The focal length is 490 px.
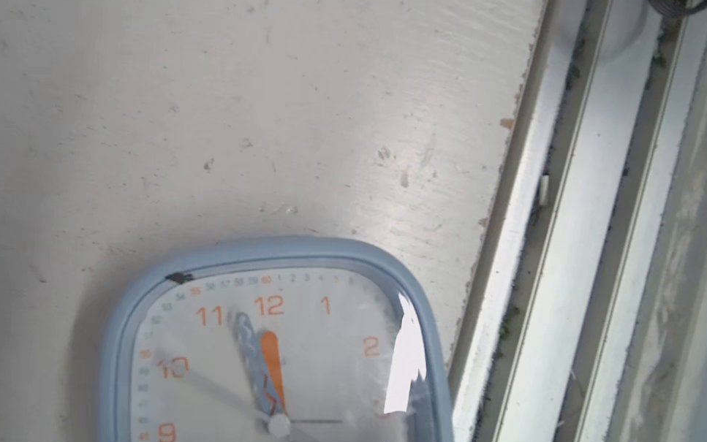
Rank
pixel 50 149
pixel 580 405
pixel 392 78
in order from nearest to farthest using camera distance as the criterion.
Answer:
pixel 50 149
pixel 392 78
pixel 580 405

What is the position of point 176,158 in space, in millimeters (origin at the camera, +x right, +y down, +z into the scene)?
(-58, -19, 153)

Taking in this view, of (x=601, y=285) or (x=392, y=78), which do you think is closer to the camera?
(x=392, y=78)

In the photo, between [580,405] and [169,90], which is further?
[580,405]

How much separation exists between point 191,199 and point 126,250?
26 mm

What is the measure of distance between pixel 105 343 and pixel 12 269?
0.047m

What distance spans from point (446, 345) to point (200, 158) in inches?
4.11

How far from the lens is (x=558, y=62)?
0.652 feet

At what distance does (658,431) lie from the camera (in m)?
0.210

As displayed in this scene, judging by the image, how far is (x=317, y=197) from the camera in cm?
16.9

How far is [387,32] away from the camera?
177mm

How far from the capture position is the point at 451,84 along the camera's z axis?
186 mm

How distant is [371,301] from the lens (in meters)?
0.147

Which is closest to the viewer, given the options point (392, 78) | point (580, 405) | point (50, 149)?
point (50, 149)

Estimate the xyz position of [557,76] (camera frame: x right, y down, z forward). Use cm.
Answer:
(7.0, -4.9, 19.9)

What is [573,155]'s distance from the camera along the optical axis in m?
0.201

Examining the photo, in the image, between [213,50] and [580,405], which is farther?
[580,405]

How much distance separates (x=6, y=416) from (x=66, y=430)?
0.019 m

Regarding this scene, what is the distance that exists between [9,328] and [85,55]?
0.282ft

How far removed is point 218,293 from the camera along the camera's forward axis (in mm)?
132

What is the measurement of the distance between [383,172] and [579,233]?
75 mm

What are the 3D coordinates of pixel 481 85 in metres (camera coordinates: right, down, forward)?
(0.043, -0.046, 0.190)

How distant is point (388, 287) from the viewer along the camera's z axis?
14.7cm
